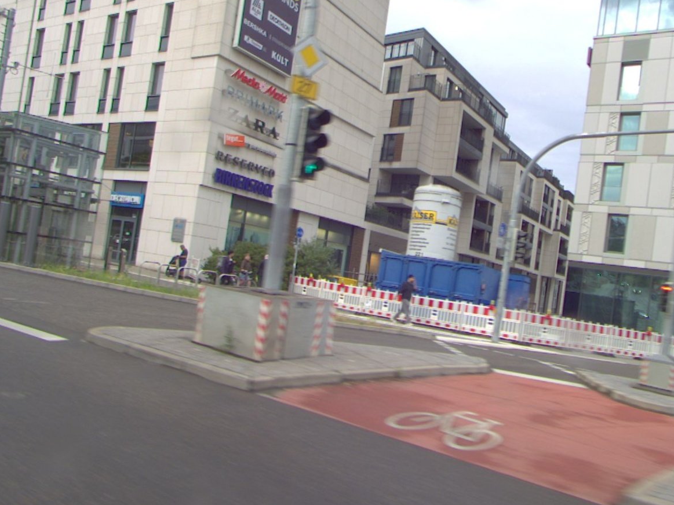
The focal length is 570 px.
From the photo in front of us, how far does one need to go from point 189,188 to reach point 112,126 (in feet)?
27.0

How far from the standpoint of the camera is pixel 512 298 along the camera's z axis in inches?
804

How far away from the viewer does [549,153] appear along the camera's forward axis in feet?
53.1

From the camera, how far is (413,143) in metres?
48.4

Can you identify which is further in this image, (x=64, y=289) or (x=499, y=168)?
(x=499, y=168)

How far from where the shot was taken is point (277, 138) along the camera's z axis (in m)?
33.6

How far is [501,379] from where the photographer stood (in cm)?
902

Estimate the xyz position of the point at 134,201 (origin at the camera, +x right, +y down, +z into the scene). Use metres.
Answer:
(-10.96, -2.65, 32.50)

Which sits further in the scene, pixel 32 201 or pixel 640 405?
pixel 32 201

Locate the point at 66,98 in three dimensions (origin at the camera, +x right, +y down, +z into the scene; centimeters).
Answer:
(-1705, -942, 3821)

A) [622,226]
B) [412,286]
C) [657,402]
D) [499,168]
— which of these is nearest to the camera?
[657,402]

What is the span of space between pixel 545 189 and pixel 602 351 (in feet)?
200

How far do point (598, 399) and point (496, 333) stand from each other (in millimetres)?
8120

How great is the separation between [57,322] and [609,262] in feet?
98.3

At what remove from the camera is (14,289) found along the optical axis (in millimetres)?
12510

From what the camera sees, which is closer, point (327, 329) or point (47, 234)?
point (327, 329)

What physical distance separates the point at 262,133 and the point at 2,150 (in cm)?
1424

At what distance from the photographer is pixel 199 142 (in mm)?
30008

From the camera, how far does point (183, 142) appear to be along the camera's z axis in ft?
101

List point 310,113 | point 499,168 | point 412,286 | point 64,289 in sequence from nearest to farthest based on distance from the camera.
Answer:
1. point 310,113
2. point 64,289
3. point 412,286
4. point 499,168

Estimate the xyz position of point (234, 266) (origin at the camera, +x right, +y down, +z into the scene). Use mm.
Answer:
(-3807, 511, 21985)

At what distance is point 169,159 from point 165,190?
1612 millimetres

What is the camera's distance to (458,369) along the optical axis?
862 centimetres
